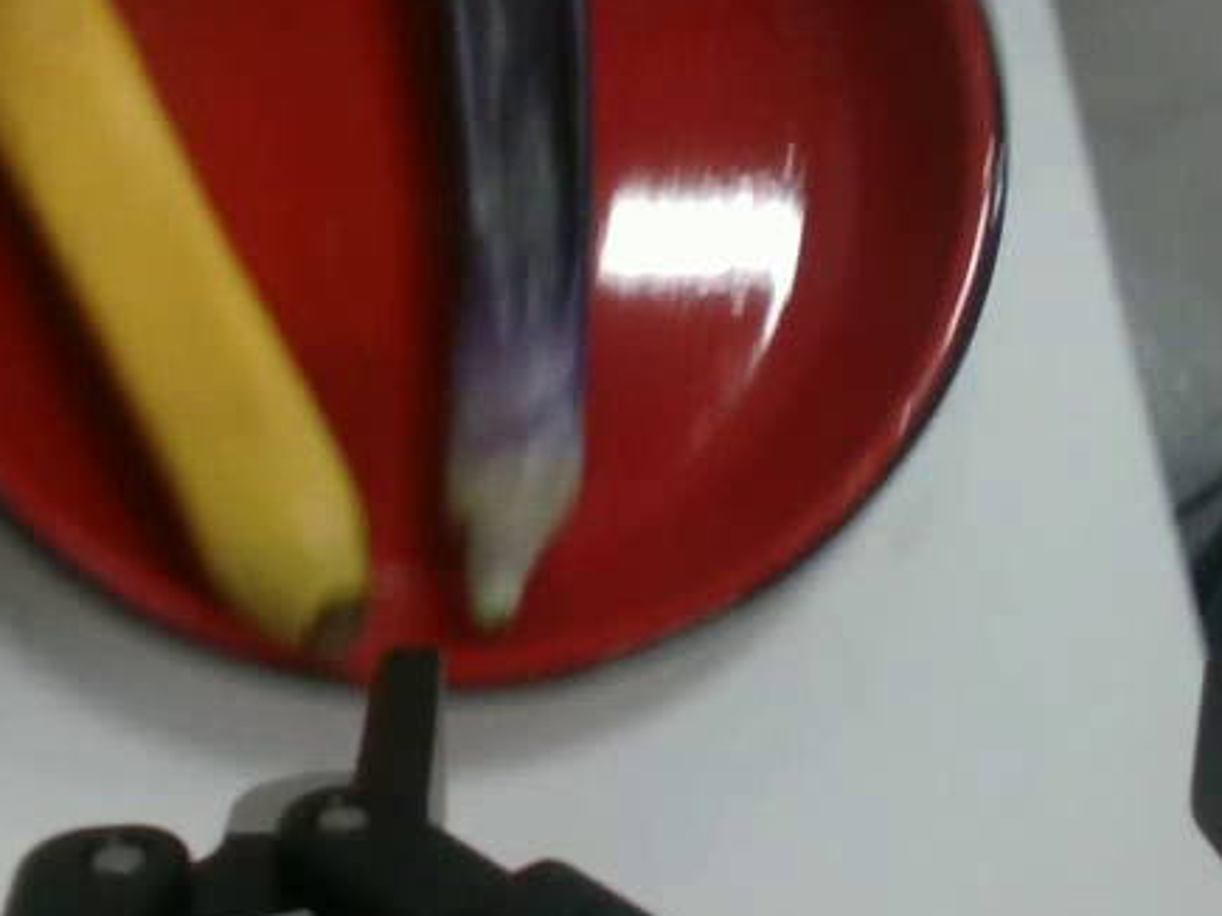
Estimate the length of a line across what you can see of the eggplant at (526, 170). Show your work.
Physical size: about 3.0 cm
Endpoints: (453, 173), (591, 168)
Size in the image = sqrt((591 - 453)^2 + (173 - 168)^2) = 138 px
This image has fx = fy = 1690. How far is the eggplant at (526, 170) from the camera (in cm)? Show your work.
Distance from the camera = focal length * physical size / size in the image = 1690 * 3.0 / 138 = 36.7 cm
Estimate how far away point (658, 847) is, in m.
0.360
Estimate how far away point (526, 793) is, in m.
0.361
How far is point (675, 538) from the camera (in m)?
0.362
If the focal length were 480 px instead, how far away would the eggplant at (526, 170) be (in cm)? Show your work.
Distance from the camera = focal length * physical size / size in the image = 480 * 3.0 / 138 = 10.4 cm
